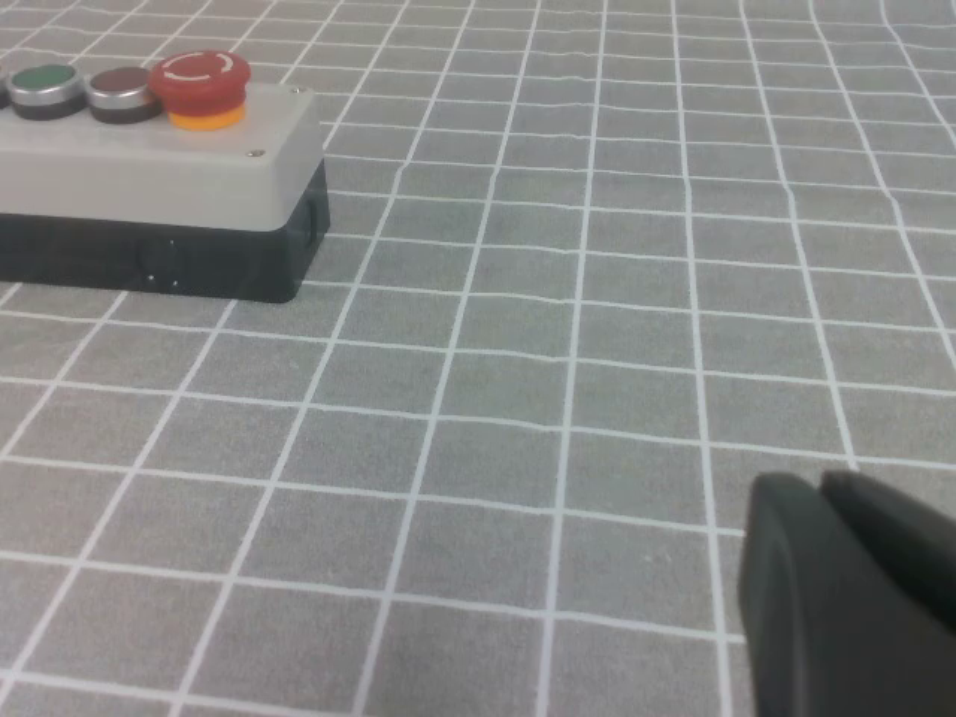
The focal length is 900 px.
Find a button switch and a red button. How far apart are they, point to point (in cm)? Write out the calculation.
Button switch: at (48, 90), depth ~ 36.5 cm
Red button: at (194, 82), depth ~ 34.9 cm
Gap in the image plane ~ 6.3 cm
Depth gap = 36.5 - 34.9 = 1.6 cm
Straight-line distance = sqrt(gap in the image plane**2 + depth gap**2) = sqrt(6.3**2 + 1.6**2) = 6.5 cm
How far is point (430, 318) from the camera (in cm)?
37.0
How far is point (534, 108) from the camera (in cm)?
52.2
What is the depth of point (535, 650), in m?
0.252
